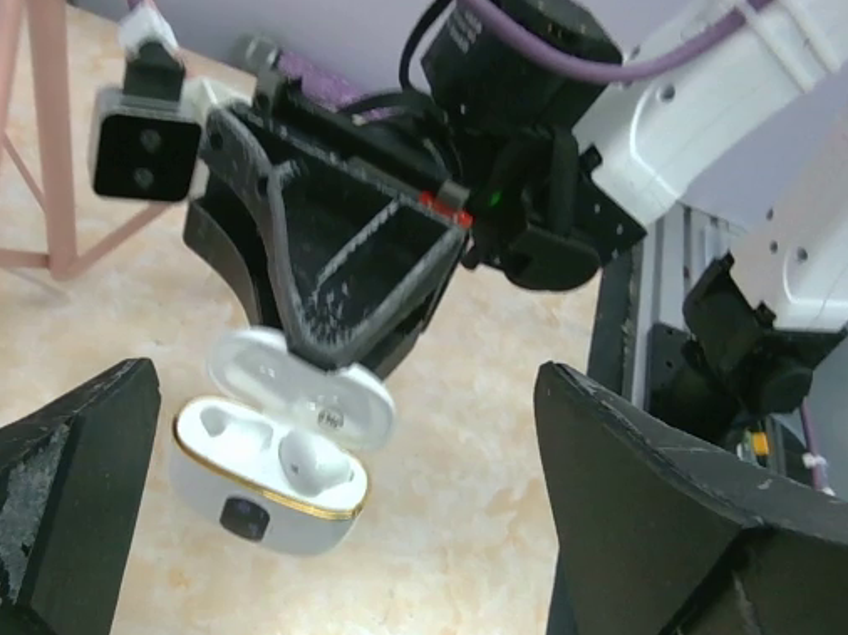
Q1. width of the white charging case?
A1. The white charging case: about 50 millimetres.

Q2. I'm curious how wide the earbud at (315, 464) is.
A2. About 15 millimetres, judging by the image.

Q3. From the camera, how far is the white charging case?
A3. Close to 177 millimetres.

Q4. The earbud at (315, 464) is how far from the camera?
A4. Close to 179 millimetres.

